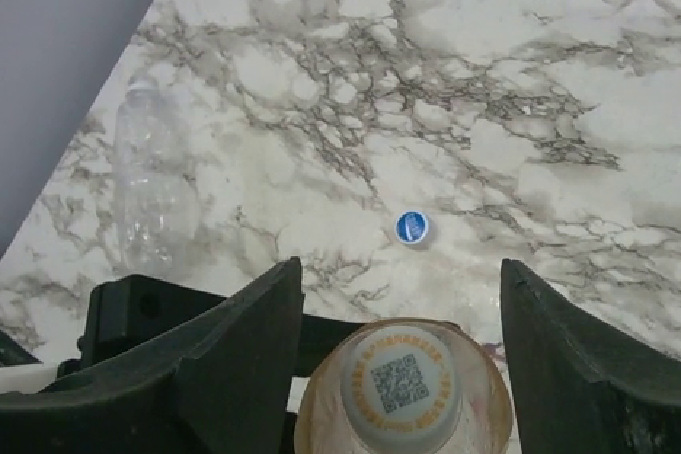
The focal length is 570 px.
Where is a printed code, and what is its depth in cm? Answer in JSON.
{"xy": [397, 379], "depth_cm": 13.8}
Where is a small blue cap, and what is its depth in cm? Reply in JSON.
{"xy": [411, 227], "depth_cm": 46.4}
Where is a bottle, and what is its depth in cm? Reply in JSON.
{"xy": [156, 201], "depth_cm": 57.0}
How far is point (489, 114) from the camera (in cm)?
48.9
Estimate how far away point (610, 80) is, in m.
0.465
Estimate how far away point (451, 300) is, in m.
0.452
